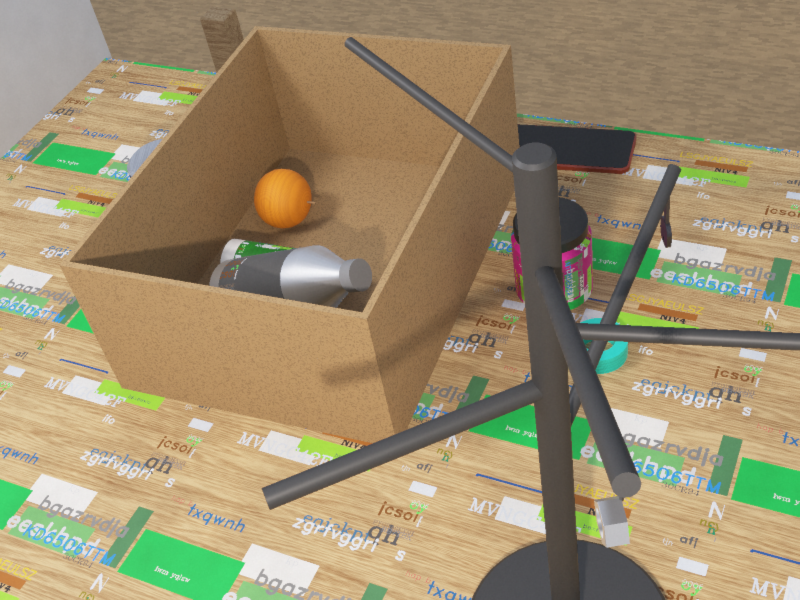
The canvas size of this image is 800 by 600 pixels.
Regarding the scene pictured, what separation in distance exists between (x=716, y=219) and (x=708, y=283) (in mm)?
96

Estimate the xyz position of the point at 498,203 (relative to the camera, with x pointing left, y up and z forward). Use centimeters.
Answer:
(-10.6, 10.4, 114.7)

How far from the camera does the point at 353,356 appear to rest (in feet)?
2.918

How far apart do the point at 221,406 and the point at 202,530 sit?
13.5cm

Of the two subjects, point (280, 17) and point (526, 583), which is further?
point (280, 17)

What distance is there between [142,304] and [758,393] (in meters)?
0.554

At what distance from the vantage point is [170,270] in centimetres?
110.8

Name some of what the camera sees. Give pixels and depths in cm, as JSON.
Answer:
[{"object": "nut", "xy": [611, 521], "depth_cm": 37.1}, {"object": "phone", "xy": [584, 147], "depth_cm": 122.2}]

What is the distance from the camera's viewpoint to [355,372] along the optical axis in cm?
90.5

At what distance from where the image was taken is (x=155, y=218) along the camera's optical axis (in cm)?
106.8

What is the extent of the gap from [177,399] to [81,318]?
0.599ft

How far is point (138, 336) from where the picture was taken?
0.989m

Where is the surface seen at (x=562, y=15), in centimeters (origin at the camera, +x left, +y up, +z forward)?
(-49.0, 85.7, 321.4)

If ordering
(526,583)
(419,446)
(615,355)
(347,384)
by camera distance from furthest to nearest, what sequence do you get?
(615,355) > (347,384) > (526,583) > (419,446)

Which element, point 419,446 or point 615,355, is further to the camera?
point 615,355

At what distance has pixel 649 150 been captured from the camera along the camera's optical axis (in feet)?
3.982

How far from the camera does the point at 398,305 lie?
0.910 meters

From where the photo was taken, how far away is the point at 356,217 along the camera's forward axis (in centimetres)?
120.1
